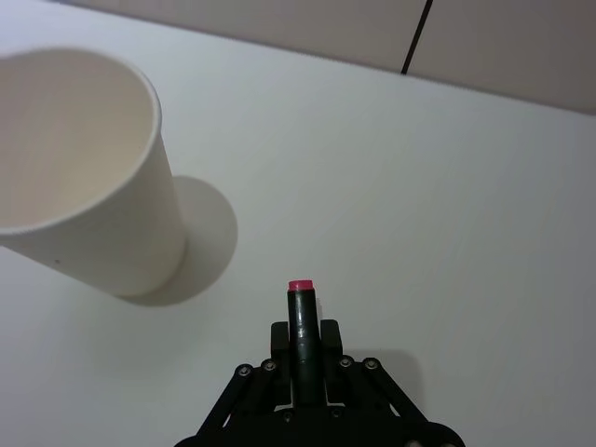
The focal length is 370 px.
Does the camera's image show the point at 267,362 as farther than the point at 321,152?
No

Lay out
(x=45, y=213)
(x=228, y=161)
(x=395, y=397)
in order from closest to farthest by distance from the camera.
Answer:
(x=395, y=397)
(x=45, y=213)
(x=228, y=161)

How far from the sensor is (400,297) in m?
0.238

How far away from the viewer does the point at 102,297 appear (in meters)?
0.224

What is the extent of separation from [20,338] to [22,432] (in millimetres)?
50

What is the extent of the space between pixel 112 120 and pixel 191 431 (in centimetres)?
16.7

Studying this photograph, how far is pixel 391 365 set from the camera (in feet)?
0.721

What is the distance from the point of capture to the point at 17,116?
0.160 m

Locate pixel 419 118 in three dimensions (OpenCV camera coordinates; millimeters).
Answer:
(104, -88, 306)

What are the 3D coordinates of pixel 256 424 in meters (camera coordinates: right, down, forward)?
(-0.012, 0.061, 0.111)

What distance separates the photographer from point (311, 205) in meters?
0.261

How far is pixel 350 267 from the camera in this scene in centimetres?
24.4

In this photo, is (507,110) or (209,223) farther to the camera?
(507,110)

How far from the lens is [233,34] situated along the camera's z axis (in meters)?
0.336

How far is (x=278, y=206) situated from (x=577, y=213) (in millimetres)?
226

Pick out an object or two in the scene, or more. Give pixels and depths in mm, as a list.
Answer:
- red-tipped pen (298,302): 164 mm

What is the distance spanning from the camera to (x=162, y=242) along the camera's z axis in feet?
0.608

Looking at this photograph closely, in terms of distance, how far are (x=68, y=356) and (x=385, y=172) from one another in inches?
9.45
